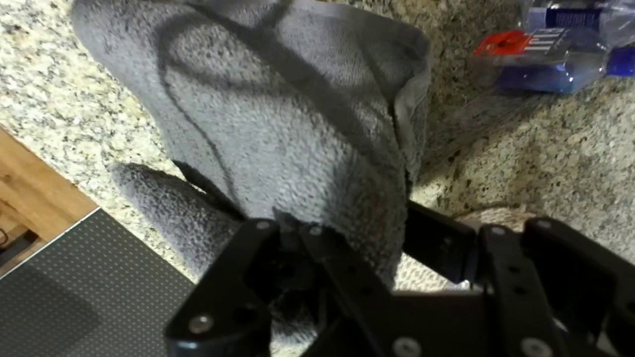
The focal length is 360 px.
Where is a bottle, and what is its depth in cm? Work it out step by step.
Position in the image: (549, 60)
Edges: (553, 28), (553, 92)
Size in pixels = 92 - 28 = 64 px
Physical size ≈ 7.4 cm
Distance from the camera = focal length × physical size / size in pixels = 360 × 7.4 / 64 = 41.6 cm
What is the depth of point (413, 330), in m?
0.074
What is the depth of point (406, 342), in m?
0.070
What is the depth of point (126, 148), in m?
0.456
